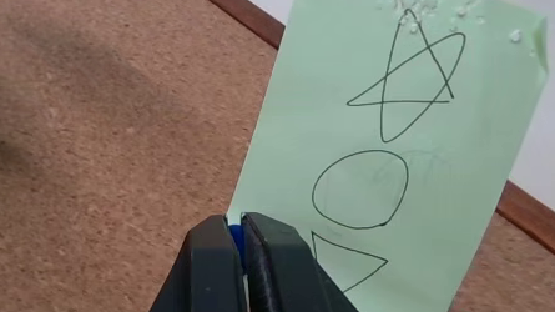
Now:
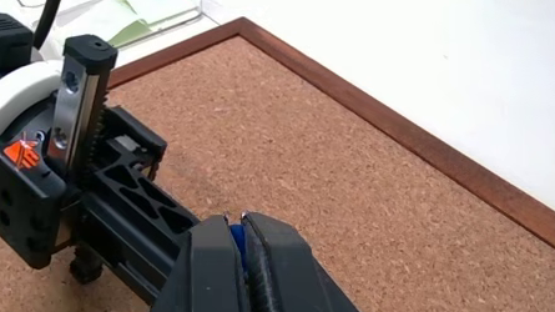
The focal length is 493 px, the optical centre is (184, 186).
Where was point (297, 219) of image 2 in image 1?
[143, 96]
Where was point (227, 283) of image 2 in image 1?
on the gripper
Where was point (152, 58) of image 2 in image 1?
out of view
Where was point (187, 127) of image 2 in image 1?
[38, 7]
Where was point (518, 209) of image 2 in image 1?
hidden
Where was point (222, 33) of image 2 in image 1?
out of view
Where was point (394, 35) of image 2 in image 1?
out of view
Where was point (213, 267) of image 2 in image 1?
on the gripper
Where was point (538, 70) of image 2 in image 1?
out of view
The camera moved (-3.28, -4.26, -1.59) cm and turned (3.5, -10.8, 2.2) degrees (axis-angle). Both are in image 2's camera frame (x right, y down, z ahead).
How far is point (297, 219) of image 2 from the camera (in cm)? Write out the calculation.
Match in image 1: (143, 96)
Lens distortion: small
With the camera's turn undone = (143, 96) rotated by (-3.5, 10.8, -2.2) degrees = (233, 127)
Parallax in y = 127 - 219 = -92 px
Pixels from centre = 127 - 186 = -59 px
Depth = (focal length * move down - pixels from centre * move ahead) / parallax = (493 * (-4.26) - (-59) * (-1.59)) / (-92) = (-2100.18 - 93.81) / (-92) = -2193.99 / (-92) = 23.8 cm
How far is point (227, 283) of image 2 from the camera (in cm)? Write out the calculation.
Match in image 1: it moves with the camera, so can't triangulate
Estimated depth: about 7.3 cm
